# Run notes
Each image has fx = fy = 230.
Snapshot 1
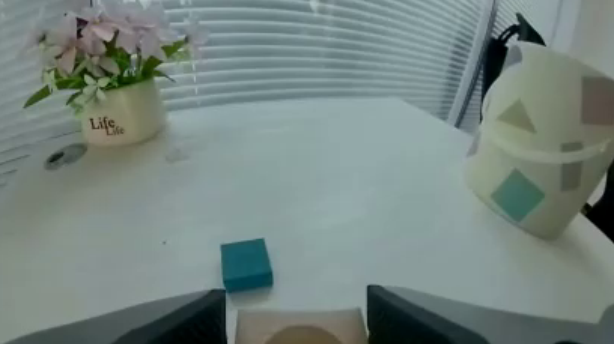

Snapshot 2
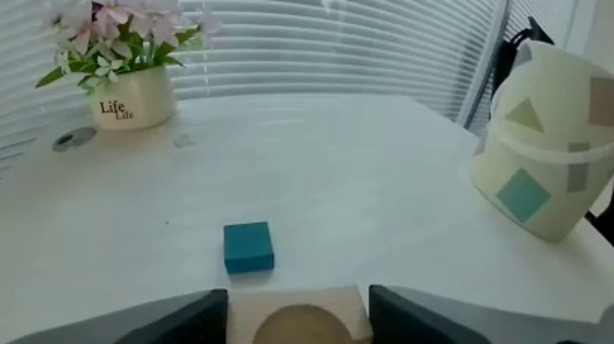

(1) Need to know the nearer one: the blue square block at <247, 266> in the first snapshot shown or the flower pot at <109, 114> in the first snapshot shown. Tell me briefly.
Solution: Looks like the blue square block.
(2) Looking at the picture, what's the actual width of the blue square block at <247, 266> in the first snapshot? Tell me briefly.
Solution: Somewhere near 1.2 inches.
